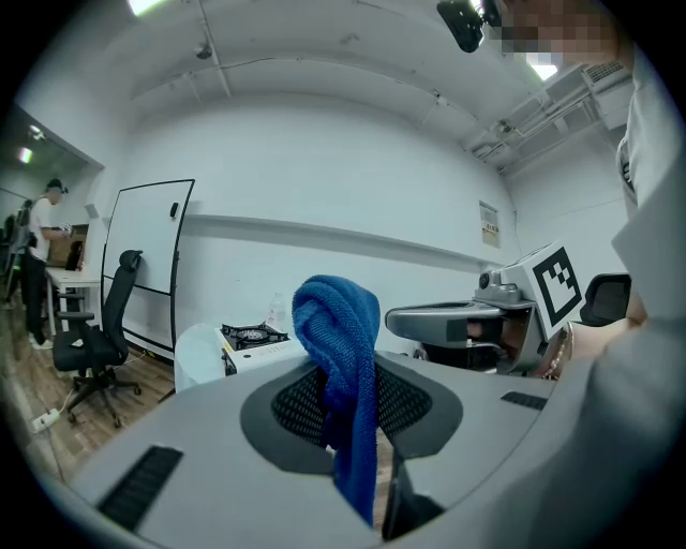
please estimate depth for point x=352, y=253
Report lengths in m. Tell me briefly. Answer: It's roughly 1.380 m from the lens.
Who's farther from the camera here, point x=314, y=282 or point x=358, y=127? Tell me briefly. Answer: It would be point x=358, y=127.
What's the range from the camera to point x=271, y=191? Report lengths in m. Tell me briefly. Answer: Roughly 1.127 m.
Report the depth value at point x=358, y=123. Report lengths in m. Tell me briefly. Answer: Roughly 1.285 m.
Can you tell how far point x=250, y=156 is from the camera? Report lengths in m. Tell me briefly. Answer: Point x=250, y=156 sits about 1.096 m away.
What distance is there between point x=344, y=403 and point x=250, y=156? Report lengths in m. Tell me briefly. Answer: roughly 1.696 m
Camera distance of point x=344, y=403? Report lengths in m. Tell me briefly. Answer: About 0.081 m.
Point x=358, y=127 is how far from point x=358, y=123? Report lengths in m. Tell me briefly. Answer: I get 0.053 m.
